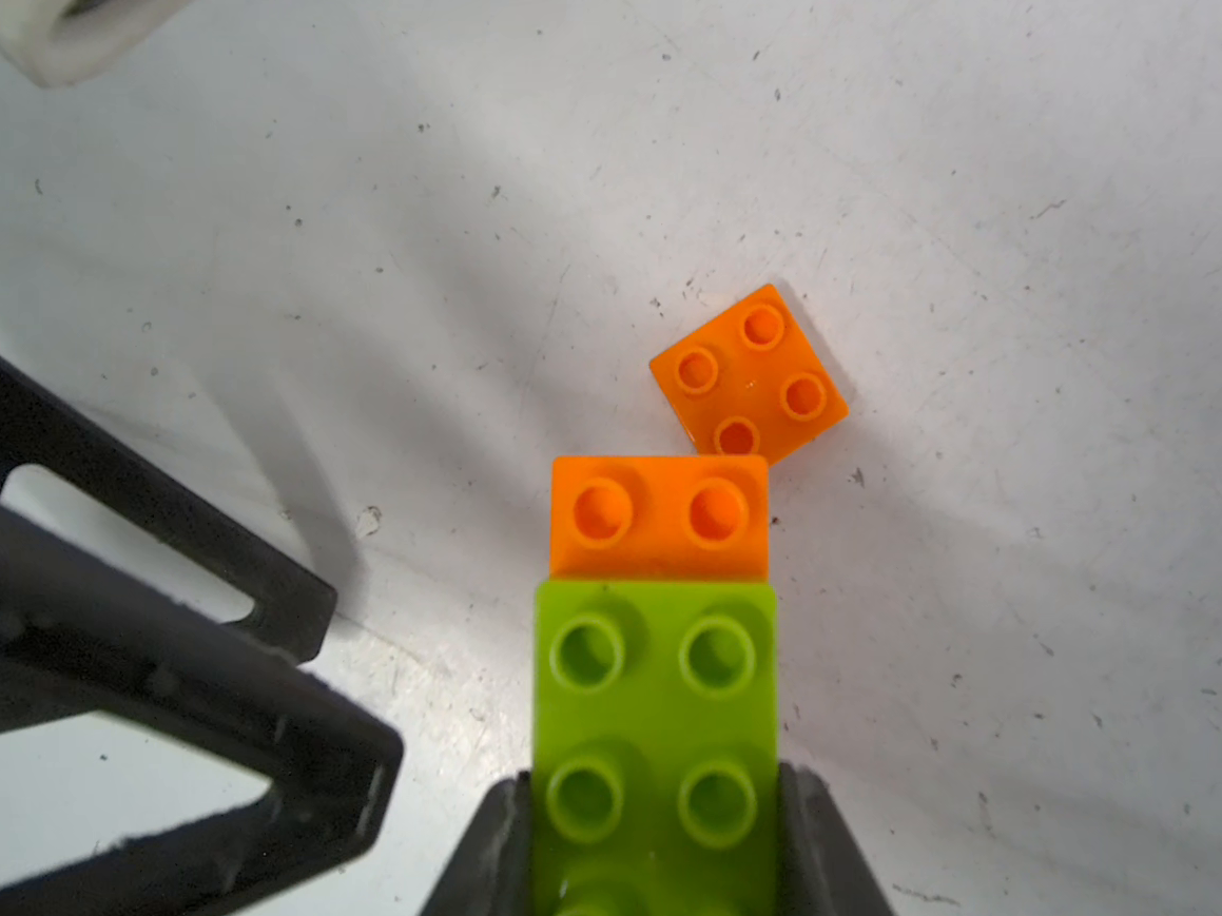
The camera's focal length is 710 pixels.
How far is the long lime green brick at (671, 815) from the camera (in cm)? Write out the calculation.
True span: about 2.9 cm
Opposite edges: (534, 815), (775, 815)
Span in the image = 775 - 534 = 241 px
Distance = focal length * true span / span in the image = 710 * 2.9 / 241 = 8.5 cm
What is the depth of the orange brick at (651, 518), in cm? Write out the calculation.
True span: about 2.9 cm
Opposite edges: (550, 518), (769, 518)
Span in the image = 769 - 550 = 219 px
Distance = focal length * true span / span in the image = 710 * 2.9 / 219 = 9.4 cm
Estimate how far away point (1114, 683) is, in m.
0.139
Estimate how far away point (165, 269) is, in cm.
15.7
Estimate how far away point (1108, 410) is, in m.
0.143
